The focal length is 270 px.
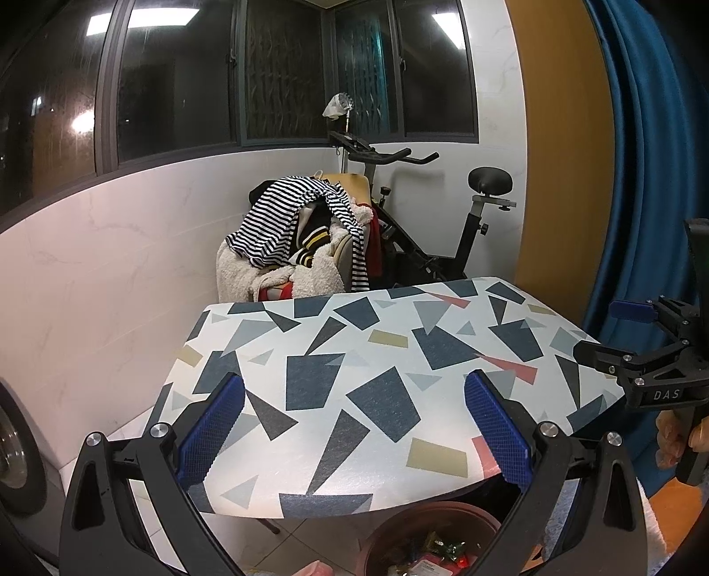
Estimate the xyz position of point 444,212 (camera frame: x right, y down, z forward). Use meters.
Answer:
(0.519, -0.464, 1.424)

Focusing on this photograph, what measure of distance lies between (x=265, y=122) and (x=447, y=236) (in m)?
1.318

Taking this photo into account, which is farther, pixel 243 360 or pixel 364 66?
pixel 364 66

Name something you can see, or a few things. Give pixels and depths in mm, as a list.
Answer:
- patterned desk [381,355]: 534 mm

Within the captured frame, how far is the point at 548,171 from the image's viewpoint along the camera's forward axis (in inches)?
23.47

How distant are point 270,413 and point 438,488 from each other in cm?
28.5

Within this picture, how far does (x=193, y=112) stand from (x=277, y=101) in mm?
636

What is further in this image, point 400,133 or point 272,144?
point 400,133

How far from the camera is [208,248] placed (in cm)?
110.4

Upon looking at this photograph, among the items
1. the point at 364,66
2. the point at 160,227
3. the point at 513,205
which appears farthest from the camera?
the point at 364,66

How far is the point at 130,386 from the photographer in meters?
0.869

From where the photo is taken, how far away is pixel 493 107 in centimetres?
101.2

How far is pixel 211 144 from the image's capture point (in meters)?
1.113

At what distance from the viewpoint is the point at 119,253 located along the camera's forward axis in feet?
2.493

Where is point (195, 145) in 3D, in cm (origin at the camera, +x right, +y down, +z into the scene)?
(-78.7, -74.7, 105.1)

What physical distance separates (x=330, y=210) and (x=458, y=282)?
20.86 inches

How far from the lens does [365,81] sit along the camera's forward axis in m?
1.545

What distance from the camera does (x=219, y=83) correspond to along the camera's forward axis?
101.3cm
